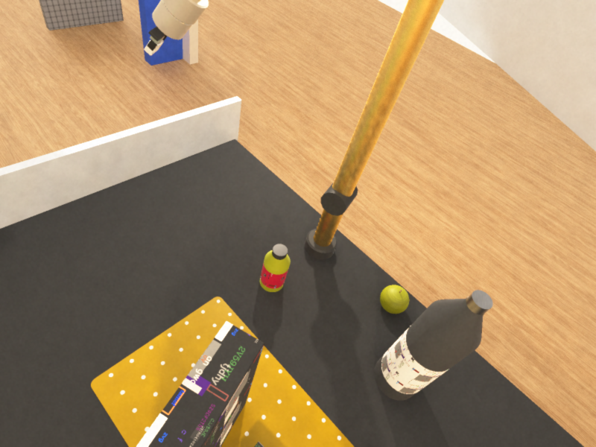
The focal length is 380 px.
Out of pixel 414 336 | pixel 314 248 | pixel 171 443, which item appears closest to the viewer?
pixel 171 443

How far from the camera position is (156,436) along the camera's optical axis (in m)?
0.38

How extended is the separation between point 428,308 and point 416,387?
172 mm

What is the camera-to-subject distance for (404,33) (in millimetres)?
521

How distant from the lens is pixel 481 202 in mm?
2552

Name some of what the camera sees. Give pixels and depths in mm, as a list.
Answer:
- bottle (275, 268): 754 mm

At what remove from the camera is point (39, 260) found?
2.494 ft

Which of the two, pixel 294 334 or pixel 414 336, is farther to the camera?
pixel 294 334

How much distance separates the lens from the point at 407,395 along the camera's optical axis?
69.3cm

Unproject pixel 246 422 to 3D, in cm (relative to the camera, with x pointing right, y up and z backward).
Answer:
(-8.7, -34.0, -64.1)

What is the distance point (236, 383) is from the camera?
0.43 metres

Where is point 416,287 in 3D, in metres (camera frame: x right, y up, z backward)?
(0.619, -0.334, -1.969)

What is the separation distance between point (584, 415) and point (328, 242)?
1.67 m

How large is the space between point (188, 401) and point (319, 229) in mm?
508

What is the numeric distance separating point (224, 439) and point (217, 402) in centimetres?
25.5

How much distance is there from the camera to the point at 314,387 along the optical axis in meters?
0.70

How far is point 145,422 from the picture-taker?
2.011 ft

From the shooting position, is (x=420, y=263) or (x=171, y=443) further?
(x=420, y=263)
